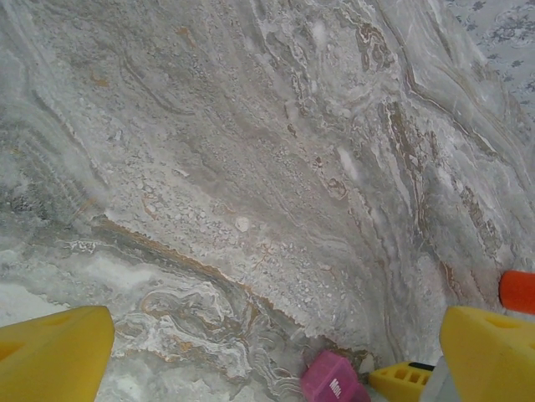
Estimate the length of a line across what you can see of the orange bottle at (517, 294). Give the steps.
True size ~ 5.2 cm
Endpoints: (517, 270), (517, 311)
Apparent size = 311 - 270 = 41 px
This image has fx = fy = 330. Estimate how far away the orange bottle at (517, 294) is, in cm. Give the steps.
Distance from the camera = focal length * true size / apparent size = 330 * 5.2 / 41 = 41.9 cm
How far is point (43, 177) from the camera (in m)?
0.17
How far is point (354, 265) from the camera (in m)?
0.28
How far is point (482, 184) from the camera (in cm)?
41.9
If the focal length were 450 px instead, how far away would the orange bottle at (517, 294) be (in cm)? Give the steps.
Distance from the camera = focal length * true size / apparent size = 450 * 5.2 / 41 = 57.1 cm
